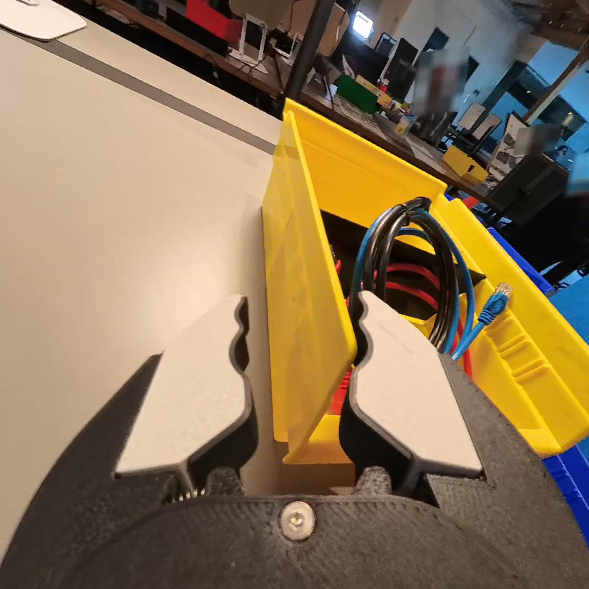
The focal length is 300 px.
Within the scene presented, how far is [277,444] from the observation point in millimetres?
167

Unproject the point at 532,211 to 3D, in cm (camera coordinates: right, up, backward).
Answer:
(121.4, 41.2, -150.7)

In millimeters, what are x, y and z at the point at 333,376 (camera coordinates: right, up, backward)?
(14, -31, -106)

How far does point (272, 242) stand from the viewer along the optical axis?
25.7 centimetres

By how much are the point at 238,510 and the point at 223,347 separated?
52 mm

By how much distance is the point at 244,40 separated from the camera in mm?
1500

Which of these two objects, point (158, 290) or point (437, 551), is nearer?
point (437, 551)

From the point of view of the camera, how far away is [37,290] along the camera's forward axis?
0.565 ft

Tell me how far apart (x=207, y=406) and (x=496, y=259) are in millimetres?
297

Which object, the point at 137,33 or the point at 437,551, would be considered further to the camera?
the point at 137,33

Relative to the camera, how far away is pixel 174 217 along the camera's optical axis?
0.27 metres

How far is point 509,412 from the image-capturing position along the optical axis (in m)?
0.22

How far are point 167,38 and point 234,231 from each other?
1.51m

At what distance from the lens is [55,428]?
0.13 meters

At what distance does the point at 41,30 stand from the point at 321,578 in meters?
0.58

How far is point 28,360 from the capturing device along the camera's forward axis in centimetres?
14.6

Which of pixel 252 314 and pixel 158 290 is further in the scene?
pixel 252 314
